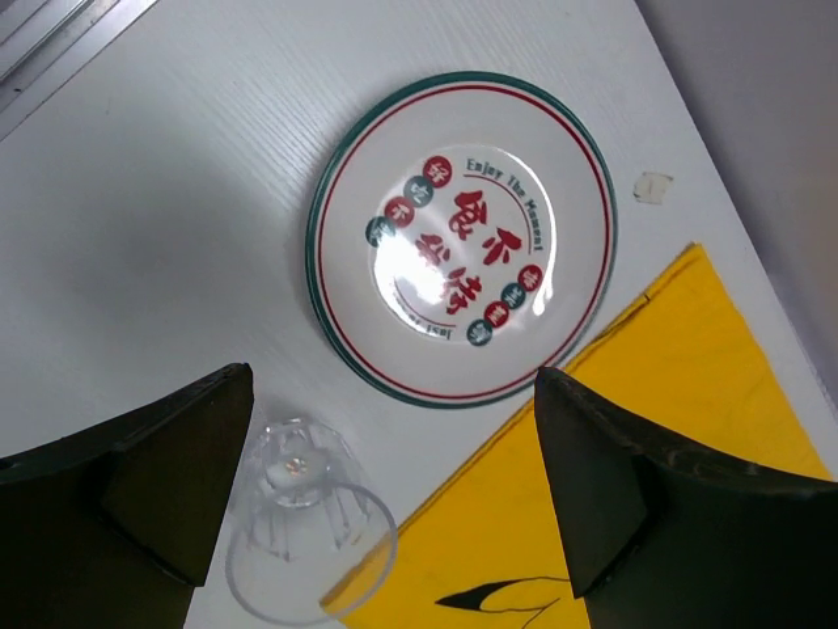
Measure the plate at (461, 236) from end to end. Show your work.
True size ≈ 19.9 cm
Opposite edges: (461, 72), (461, 406)
Size in pixels = 406 - 72 = 334 px
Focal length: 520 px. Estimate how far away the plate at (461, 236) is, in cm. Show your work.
Distance from the camera = focal length * true size / size in pixels = 520 * 19.9 / 334 = 31.0 cm
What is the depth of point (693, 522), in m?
0.065
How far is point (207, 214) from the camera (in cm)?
27.7
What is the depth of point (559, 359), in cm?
35.0
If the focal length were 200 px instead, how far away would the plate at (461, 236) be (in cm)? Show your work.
Distance from the camera = focal length * true size / size in pixels = 200 * 19.9 / 334 = 11.9 cm
